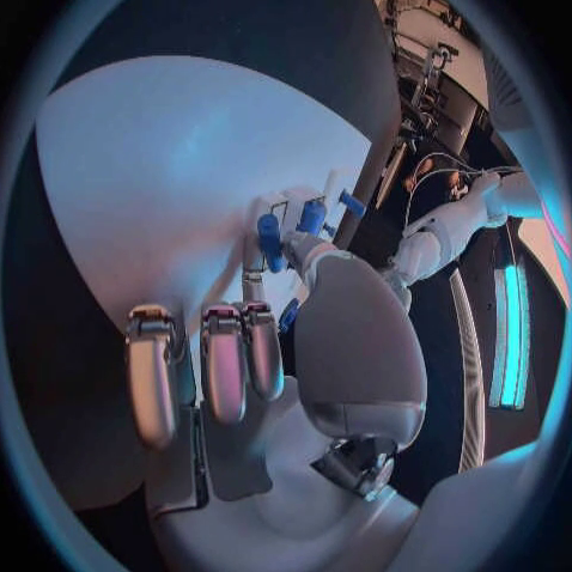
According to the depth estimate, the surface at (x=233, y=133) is 7 centimeters from the camera.
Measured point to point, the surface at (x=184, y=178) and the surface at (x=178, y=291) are 6 centimeters apart.
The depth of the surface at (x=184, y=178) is 6 centimeters.
